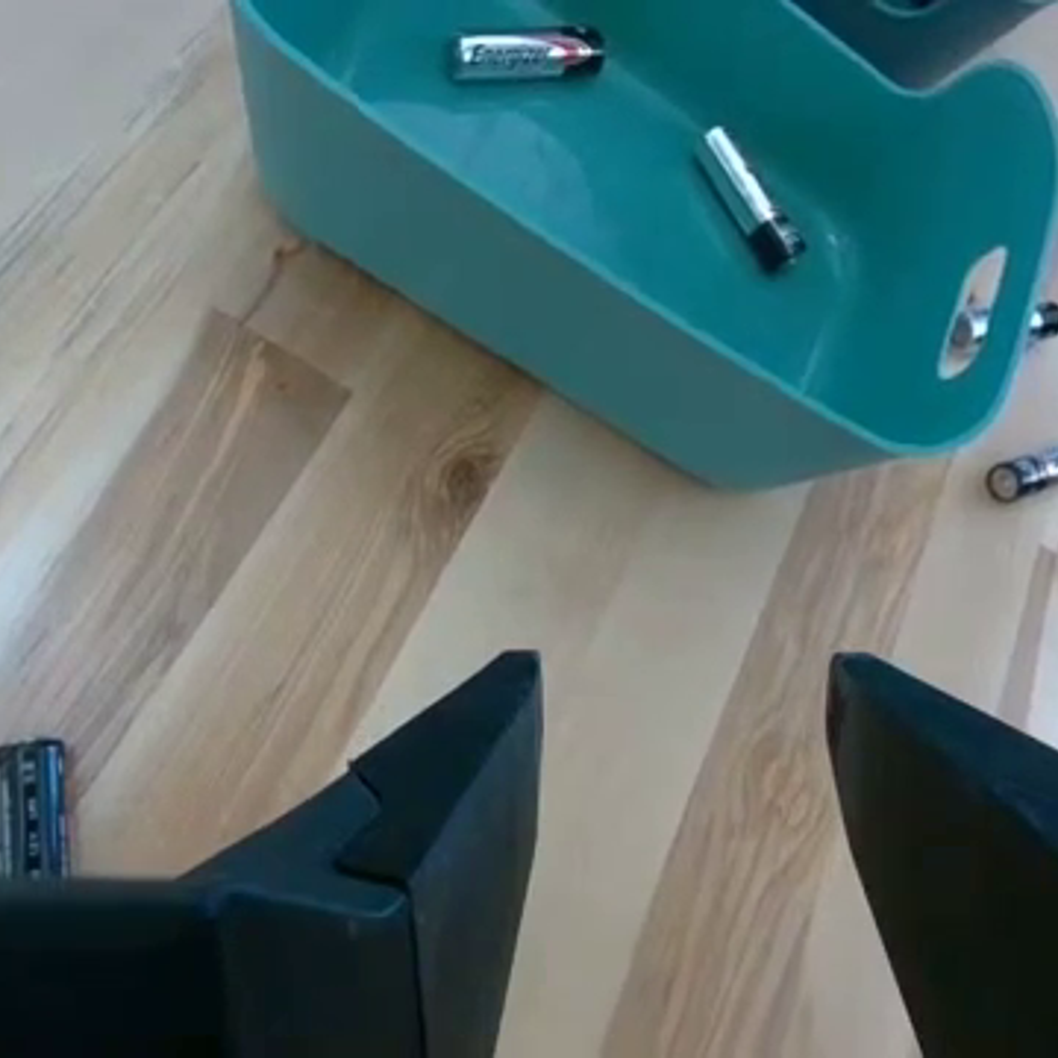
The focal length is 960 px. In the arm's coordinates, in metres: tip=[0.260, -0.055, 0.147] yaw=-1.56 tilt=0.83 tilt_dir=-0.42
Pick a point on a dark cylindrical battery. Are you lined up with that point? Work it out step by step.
Dark cylindrical battery: at (27, 847)
Going straight down, the gripper lands at: (397, 827)
Offset right in the picture: about -0.079 m
Offset up in the picture: about -0.008 m
Picture right, in the arm's axes = (cos(yaw), sin(yaw)) = (cos(-1.56), sin(-1.56)) = (0.011, -1.000)
Picture up, in the arm's axes = (-sin(yaw), cos(yaw)) = (1.000, 0.011)
Move = offset right * picture right + offset up * picture up = -0.079 * (0.011, -1.000) + (-0.008) * (1.000, 0.011) = (-0.009, 0.079) m
Target = tip + move = (0.260, -0.055) + (-0.009, 0.079) = (0.251, 0.024) m
Length of the move = sqrt((-0.009)^2 + 0.079^2) = 0.080 m
Lined up (within 0.02 m)? 0.080 >= 0.02, so no
